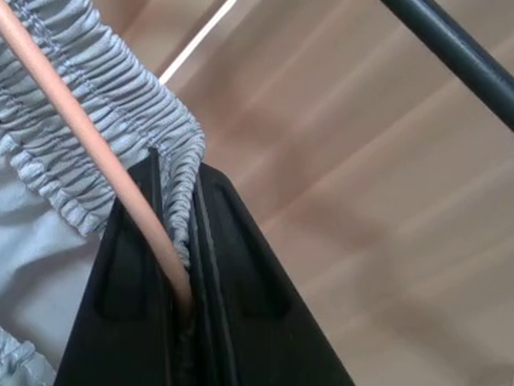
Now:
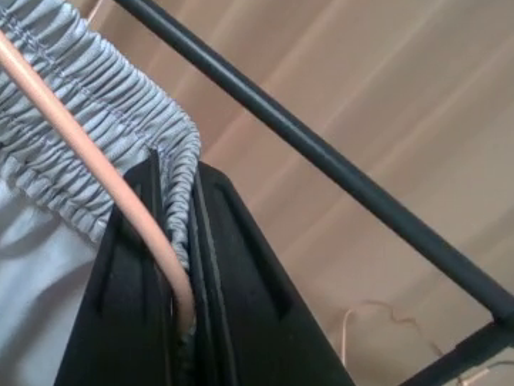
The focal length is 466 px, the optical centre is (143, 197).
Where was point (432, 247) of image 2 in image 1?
out of view
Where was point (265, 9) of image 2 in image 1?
out of view
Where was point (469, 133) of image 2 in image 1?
out of view
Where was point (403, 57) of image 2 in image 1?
out of view
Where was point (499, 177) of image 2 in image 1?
out of view
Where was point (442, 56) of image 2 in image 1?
out of view
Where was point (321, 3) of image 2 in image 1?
out of view
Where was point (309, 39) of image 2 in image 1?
out of view
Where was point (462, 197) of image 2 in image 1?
out of view
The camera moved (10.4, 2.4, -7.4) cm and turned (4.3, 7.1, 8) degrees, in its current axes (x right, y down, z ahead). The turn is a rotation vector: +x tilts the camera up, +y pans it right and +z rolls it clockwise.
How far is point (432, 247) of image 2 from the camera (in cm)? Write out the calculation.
Match in image 1: out of view, so can't triangulate
Depth by eye ≈ 37.2 cm
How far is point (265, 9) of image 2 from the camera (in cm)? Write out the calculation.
Match in image 1: out of view, so can't triangulate
Depth by eye ≈ 62.5 cm
